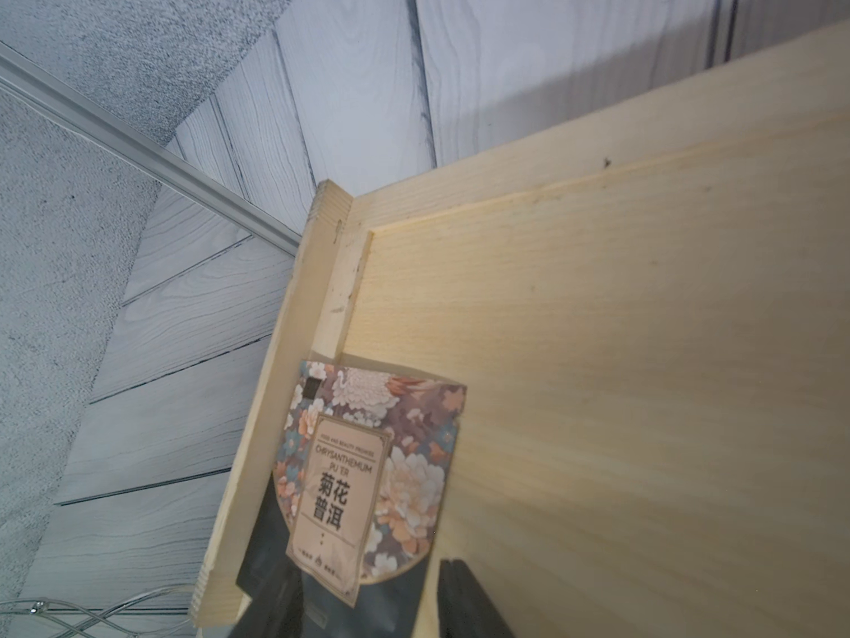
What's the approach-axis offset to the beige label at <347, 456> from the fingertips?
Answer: About 3.6 centimeters along the axis.
